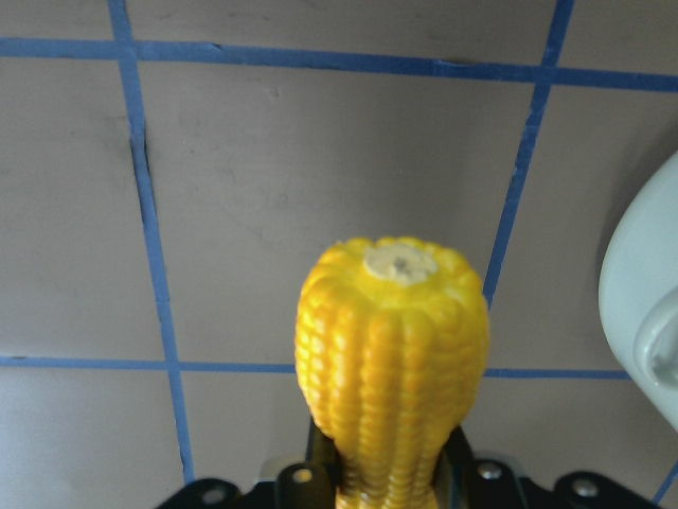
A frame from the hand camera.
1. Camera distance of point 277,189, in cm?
32 centimetres
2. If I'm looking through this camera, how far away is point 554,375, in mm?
414 millimetres
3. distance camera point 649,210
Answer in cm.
29 centimetres
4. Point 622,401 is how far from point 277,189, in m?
0.36 metres
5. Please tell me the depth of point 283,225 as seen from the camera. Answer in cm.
33 centimetres
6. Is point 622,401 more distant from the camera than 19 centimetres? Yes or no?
yes
